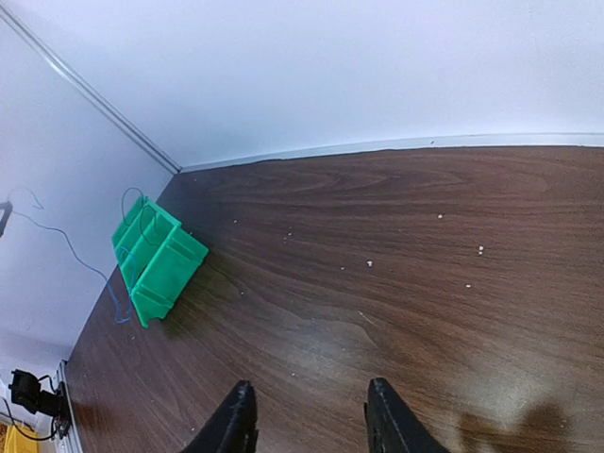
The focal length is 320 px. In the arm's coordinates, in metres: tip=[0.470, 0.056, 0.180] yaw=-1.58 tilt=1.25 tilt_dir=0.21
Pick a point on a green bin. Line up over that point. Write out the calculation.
Green bin: at (158, 255)
Spot straight below the gripper: (433, 428)
Error right in the picture ≈ -0.334 m
Error up in the picture ≈ 0.262 m
Picture right, in the arm's axes = (cos(yaw), sin(yaw)) = (cos(-1.58), sin(-1.58)) = (-0.009, -1.000)
Picture up, in the arm's axes = (-sin(yaw), cos(yaw)) = (1.000, -0.009)
Move = error right × picture right + error up × picture up = -0.334 × (-0.009, -1.000) + 0.262 × (1.000, -0.009) = (0.265, 0.332) m
Goal = tip + move = (0.470, 0.056) + (0.265, 0.332) = (0.735, 0.388) m
Distance to move = √(0.265² + 0.332²) = 0.425 m
Lined up before the move (within 0.02 m)? 0.425 ≥ 0.02, so no
